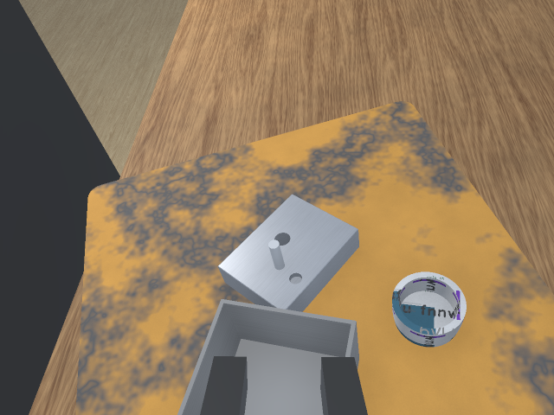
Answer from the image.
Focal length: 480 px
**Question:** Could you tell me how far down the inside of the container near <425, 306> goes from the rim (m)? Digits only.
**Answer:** 0.018

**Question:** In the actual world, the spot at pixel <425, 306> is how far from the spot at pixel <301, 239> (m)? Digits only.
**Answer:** 0.111

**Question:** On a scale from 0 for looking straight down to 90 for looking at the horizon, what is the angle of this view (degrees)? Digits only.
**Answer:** 42

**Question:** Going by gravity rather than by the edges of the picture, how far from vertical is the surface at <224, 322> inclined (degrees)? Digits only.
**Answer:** 0

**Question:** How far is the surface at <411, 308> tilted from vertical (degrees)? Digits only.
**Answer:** 90

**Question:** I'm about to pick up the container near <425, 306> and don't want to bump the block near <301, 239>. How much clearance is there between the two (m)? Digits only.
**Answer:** 0.054

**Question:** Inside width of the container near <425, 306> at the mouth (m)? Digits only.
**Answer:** 0.042

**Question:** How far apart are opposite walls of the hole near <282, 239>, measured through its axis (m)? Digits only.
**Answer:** 0.014

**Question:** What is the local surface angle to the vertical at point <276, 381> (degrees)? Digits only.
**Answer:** 90

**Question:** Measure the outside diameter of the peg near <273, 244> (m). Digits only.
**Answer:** 0.008

